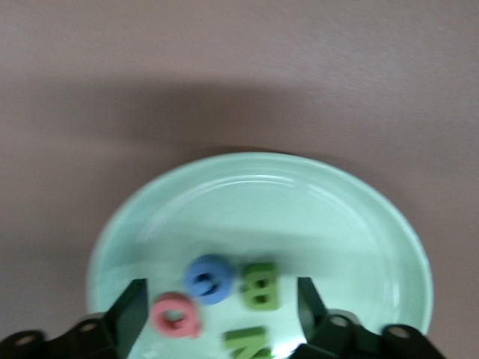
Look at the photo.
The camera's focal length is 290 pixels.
1. Is the pale mint plate at column 352, row 217 left or right of the gripper, and by how much?
0.075 metres right
2. What distance lies between the red round letter at column 177, row 315 and the tips of the gripper?
0.058 metres
3. How much further along its pointing direction must the tool tip go to reach the level of the pale mint plate at column 352, row 217?
0.007 metres
4. Determine, in the wrist camera frame, whether the TCP must shift up or down to point straight at the pale mint plate at column 352, row 217.
up
